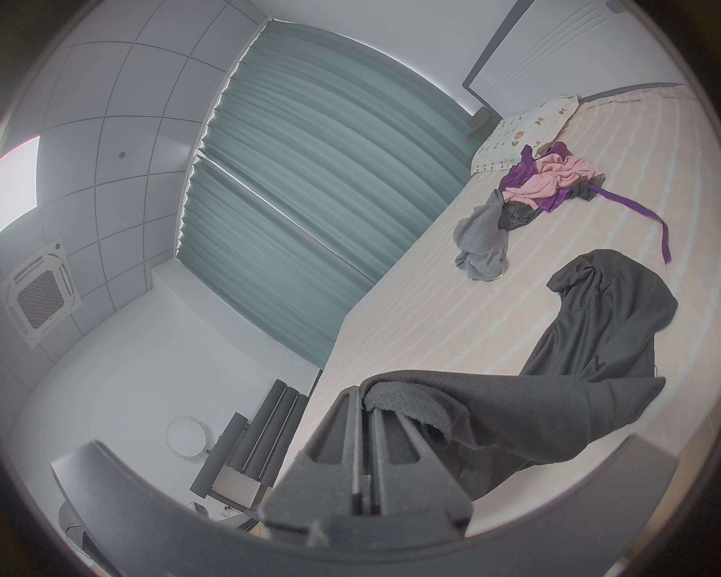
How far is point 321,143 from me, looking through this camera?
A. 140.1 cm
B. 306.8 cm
A
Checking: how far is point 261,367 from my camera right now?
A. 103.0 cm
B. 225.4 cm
B
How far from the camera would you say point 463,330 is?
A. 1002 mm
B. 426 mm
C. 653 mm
B
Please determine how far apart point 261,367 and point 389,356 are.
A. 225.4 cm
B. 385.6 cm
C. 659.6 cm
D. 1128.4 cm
A
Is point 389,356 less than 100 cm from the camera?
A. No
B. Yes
B
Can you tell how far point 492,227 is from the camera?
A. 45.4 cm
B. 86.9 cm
A
